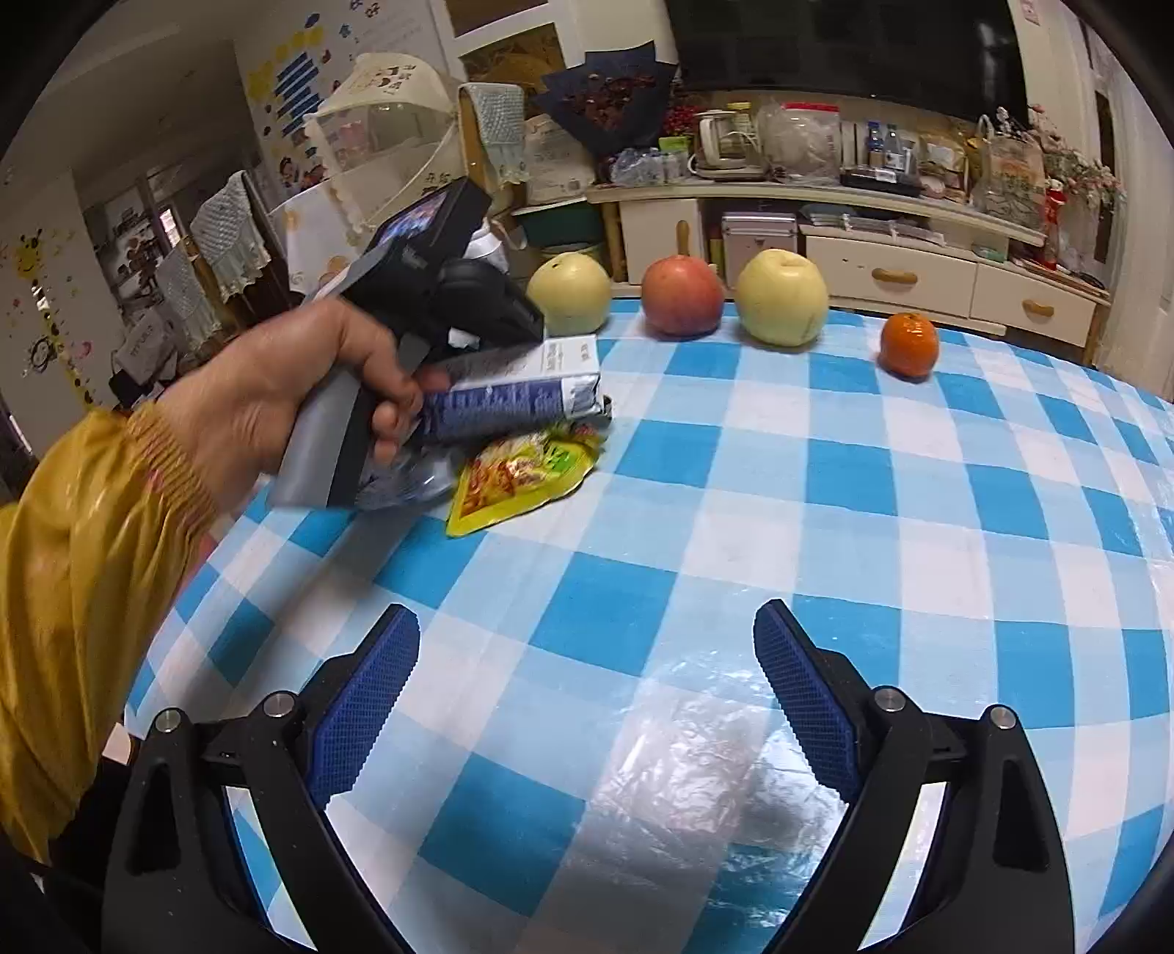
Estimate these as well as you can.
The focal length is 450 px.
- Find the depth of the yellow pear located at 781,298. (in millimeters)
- Maybe 302 millimeters.
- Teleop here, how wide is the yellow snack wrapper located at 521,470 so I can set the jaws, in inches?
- 1.8 inches or so.
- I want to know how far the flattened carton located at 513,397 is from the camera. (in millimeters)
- Roughly 250 millimeters.
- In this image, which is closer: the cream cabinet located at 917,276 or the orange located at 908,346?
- The orange is nearer.
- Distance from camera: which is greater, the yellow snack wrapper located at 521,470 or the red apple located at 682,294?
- Looks like the red apple.
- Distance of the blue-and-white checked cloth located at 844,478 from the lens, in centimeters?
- About 23.1 centimeters.
